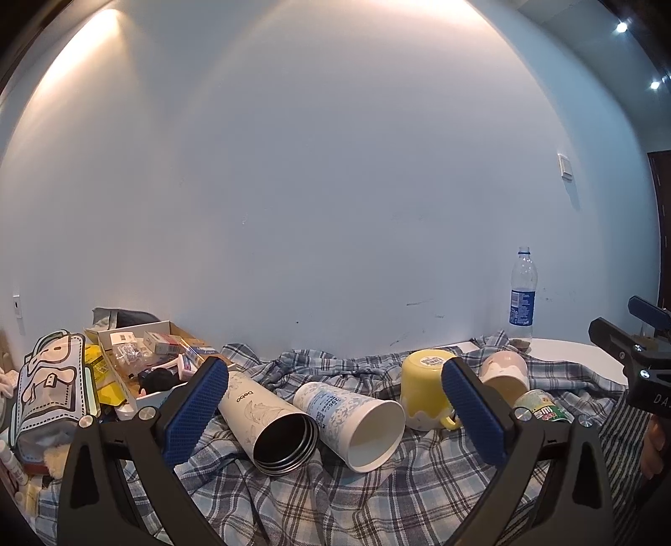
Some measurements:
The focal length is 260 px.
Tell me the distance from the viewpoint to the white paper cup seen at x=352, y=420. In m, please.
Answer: The white paper cup seen at x=352, y=420 sits about 0.228 meters away.
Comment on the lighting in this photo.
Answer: Bright lights from above cast warm glowing patches on the upper part of the wall.
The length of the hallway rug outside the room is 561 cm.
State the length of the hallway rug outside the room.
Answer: The hallway rug is 561 cm long.
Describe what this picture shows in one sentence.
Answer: Several cups, a clear plastic bottle and a box of assorted items sit on and around a rumpled plaid cloth in front of a pale wall, with dark gripper parts in the foreground.
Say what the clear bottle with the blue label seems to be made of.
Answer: It seems to be made of transparent plastic.
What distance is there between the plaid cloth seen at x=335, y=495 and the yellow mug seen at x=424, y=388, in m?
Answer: I'd say 0.165 meters.
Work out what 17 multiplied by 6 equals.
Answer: 102
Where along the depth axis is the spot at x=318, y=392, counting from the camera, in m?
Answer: The depth is 0.300 meters.
